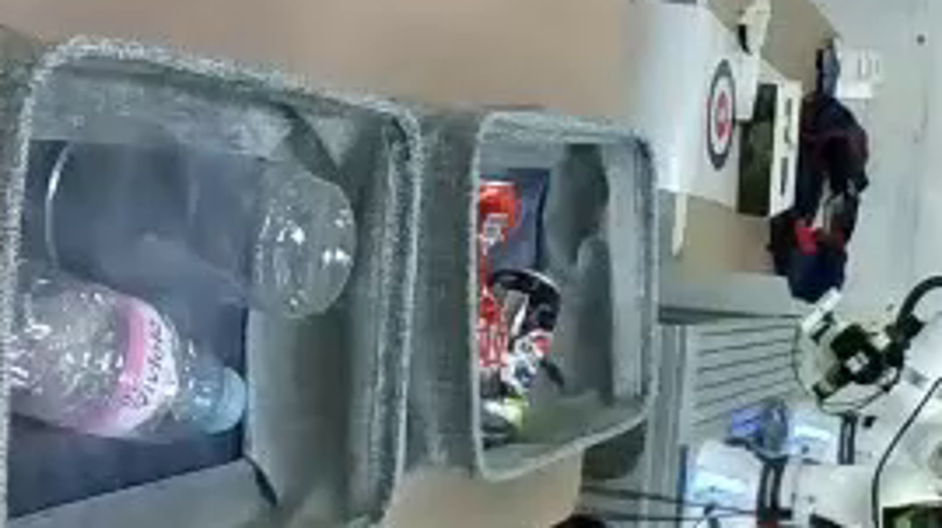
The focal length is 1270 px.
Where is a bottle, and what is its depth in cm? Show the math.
Location: (103, 365)
Edges: (105, 436), (144, 301)
Size in the image = √((144 − 105)² + (436 − 301)²) = 141 px
Real size ≈ 5.6 cm
Depth = focal length × real size / size in the image = 1270 × 5.6 / 141 = 50.4 cm
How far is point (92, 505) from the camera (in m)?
0.529
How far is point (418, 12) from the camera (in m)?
0.763
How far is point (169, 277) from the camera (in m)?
0.550
